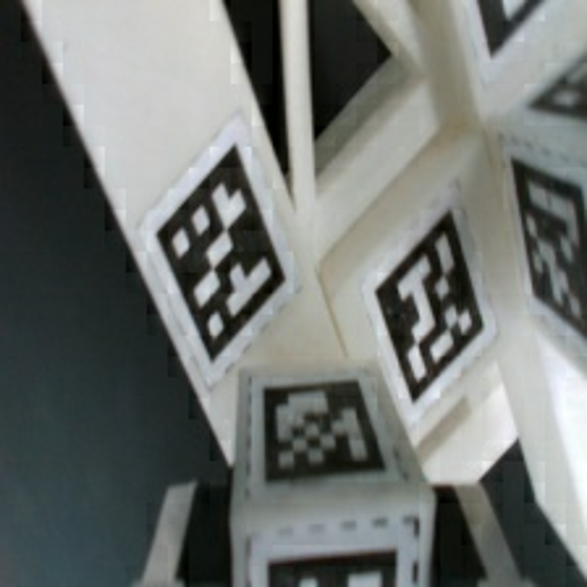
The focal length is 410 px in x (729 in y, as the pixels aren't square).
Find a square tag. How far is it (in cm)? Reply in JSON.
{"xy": [216, 242], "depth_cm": 8.8}
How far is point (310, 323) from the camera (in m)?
0.09
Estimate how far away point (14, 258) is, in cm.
17.5
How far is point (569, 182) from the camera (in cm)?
7.0
